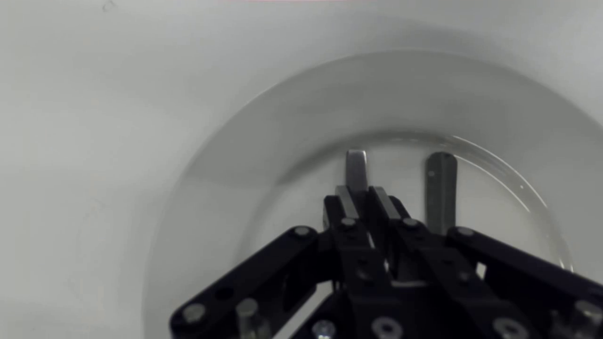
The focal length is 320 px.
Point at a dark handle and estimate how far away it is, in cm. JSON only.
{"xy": [441, 193], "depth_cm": 17.1}
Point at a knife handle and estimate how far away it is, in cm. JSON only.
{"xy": [356, 169], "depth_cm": 17.2}
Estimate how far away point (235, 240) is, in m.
0.166
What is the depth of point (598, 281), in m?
0.162
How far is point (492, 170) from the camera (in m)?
0.174
